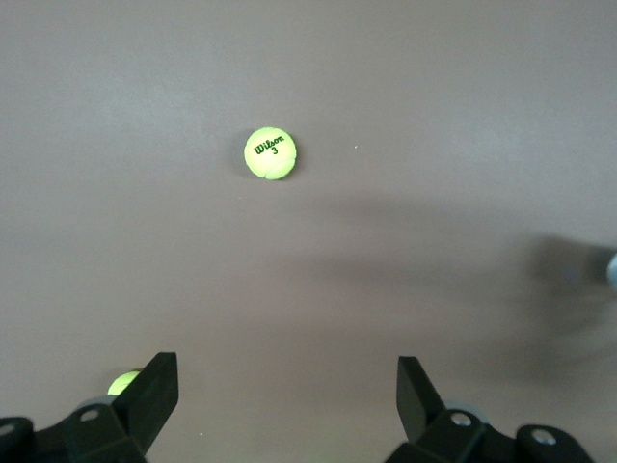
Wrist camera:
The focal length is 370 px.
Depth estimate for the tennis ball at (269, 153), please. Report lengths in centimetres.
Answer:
47.5 cm
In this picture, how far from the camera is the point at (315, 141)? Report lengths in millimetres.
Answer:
536 mm
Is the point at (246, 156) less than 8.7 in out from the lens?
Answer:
no
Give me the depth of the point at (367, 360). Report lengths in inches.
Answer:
24.0 in
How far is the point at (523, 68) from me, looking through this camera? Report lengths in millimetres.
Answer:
535 mm
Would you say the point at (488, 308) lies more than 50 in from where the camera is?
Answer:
no
